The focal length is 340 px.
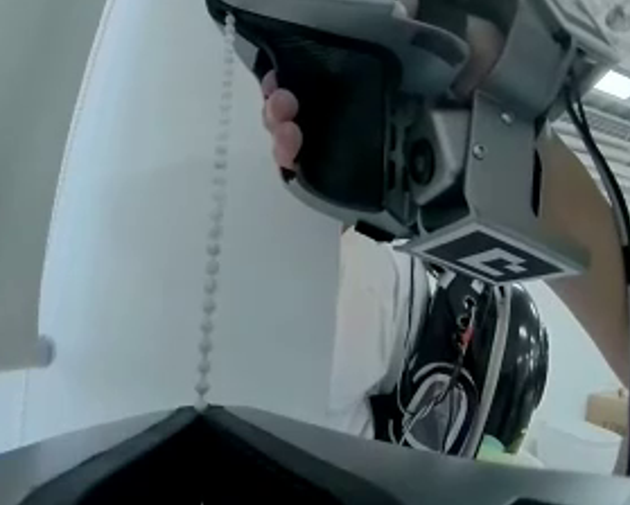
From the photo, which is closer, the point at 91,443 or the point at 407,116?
the point at 91,443

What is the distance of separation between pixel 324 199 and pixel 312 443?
0.323ft

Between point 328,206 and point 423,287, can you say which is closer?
point 328,206

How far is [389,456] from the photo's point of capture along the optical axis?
0.075 m

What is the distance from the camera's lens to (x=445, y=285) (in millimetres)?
649

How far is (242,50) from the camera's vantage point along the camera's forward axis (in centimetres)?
14.0

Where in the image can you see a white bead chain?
[213, 255]

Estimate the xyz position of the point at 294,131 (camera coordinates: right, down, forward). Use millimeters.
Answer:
(-7, -52, 144)

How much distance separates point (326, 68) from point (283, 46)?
21 millimetres

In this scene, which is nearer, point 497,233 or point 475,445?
point 497,233

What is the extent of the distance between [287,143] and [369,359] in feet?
1.743

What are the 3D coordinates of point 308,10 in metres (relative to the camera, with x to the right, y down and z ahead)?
(0.003, -0.093, 0.118)

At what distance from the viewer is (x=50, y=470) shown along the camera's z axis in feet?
0.164

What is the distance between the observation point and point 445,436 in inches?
22.71

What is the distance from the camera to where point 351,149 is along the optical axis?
14.8 centimetres

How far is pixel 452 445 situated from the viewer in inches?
22.43

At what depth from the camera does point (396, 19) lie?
11.9cm
